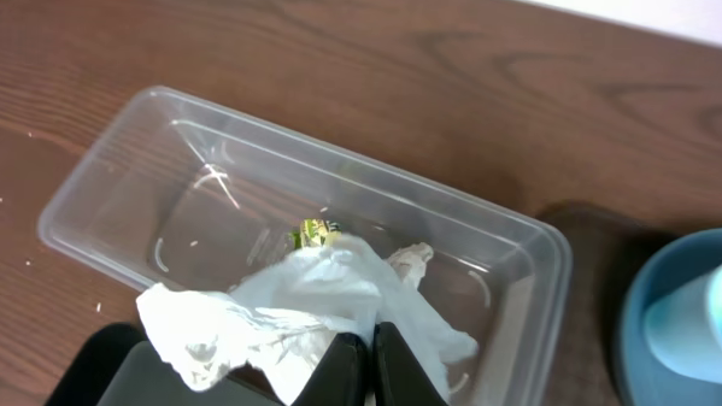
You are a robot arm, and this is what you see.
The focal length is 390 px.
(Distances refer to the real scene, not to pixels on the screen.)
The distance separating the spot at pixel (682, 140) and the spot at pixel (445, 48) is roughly 0.247 m.
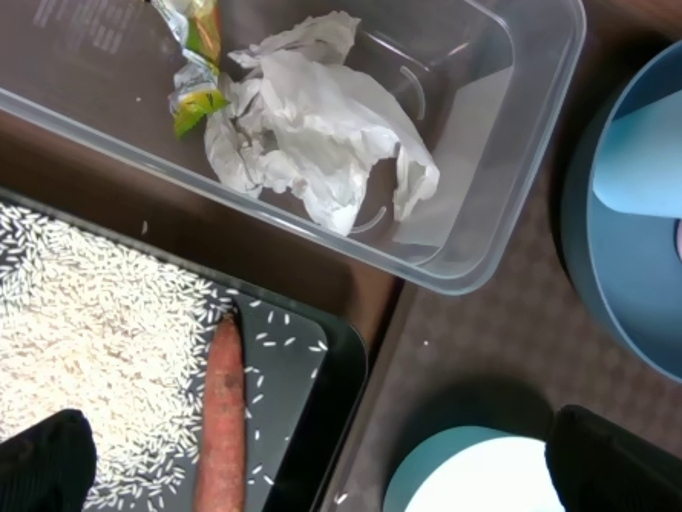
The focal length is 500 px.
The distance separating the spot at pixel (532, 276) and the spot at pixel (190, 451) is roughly 0.222 m.
